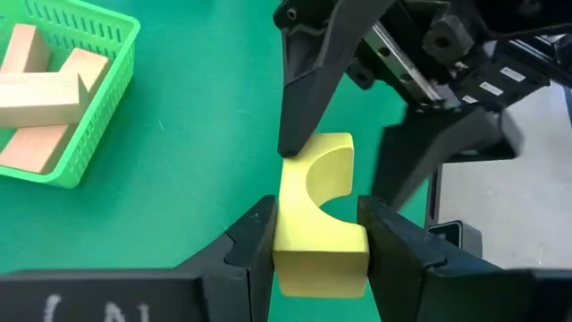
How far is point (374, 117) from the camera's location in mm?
355

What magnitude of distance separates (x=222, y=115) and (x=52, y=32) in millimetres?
162

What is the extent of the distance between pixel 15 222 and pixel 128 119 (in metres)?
0.113

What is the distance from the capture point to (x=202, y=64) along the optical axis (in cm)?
31.3

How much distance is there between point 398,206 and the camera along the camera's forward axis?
14.1 centimetres

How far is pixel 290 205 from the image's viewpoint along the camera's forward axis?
0.337 ft

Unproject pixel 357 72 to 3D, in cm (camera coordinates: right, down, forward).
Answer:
(4.2, -5.5, 17.6)

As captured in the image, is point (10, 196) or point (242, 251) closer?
point (242, 251)

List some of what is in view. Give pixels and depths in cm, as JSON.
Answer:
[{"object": "yellow arch", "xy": [319, 215], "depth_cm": 9.9}]

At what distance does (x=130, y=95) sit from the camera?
276 mm

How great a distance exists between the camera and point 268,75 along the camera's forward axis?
334 mm

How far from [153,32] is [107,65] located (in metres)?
0.073

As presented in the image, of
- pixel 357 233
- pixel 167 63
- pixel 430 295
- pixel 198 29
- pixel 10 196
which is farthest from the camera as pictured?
pixel 198 29

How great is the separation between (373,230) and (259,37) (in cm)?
32.6

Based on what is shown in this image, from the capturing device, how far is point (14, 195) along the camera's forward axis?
21.7 centimetres

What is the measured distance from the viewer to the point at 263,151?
0.293 metres

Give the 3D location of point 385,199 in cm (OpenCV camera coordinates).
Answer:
(4.8, 1.8, 14.4)

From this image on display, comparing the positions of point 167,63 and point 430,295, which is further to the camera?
point 167,63
